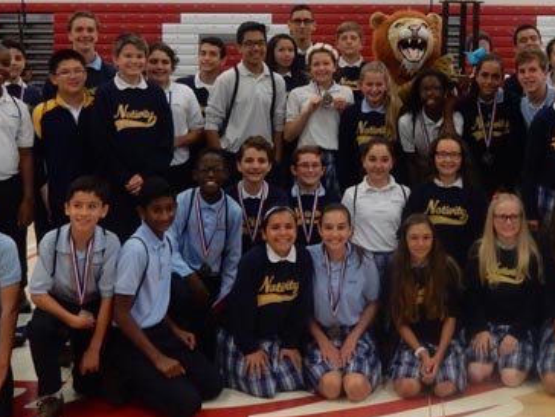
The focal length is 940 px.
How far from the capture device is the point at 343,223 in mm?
3963

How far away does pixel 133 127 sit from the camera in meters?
4.37

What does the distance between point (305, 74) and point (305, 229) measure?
1168 mm

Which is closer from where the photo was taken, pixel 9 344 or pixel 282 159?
pixel 9 344

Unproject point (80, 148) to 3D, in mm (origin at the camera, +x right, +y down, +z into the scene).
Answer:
(-899, -271, 4440)

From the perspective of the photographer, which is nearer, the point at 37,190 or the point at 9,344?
the point at 9,344

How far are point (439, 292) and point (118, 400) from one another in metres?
1.41

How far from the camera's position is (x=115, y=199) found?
174 inches

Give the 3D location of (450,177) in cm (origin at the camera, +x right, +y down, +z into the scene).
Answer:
(78, -14, 419)

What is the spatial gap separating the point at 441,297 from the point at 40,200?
221cm

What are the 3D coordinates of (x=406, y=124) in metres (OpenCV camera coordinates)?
(0.64, -0.41, 4.61)

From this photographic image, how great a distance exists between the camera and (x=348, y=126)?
15.2ft

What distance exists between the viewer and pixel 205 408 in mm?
3847

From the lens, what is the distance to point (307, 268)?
13.2 feet

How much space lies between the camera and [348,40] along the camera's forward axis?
5.23 m

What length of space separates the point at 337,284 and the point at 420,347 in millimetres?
442

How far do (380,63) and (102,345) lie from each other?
191 cm

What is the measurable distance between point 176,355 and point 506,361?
1.42 meters

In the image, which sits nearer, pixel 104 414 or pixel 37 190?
pixel 104 414

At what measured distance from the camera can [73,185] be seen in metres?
3.78

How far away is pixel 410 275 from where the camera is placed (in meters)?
3.94
